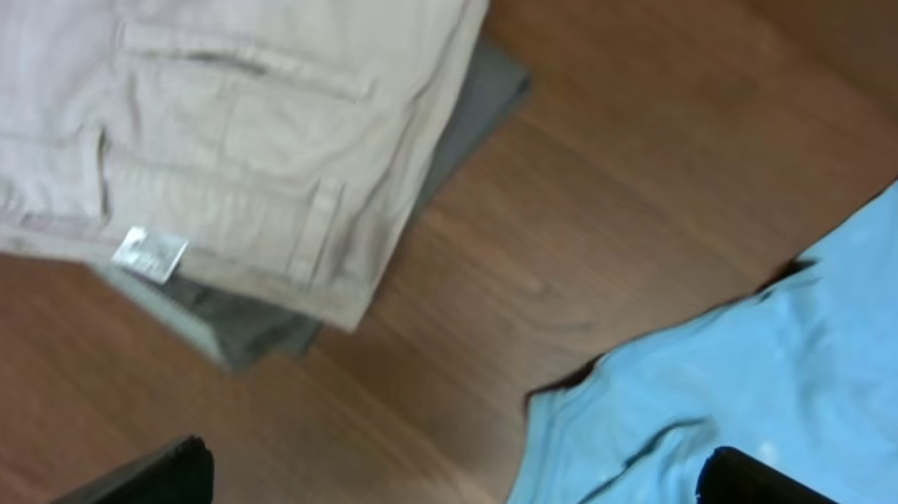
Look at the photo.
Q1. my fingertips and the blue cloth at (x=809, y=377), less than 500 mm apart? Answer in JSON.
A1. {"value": true}

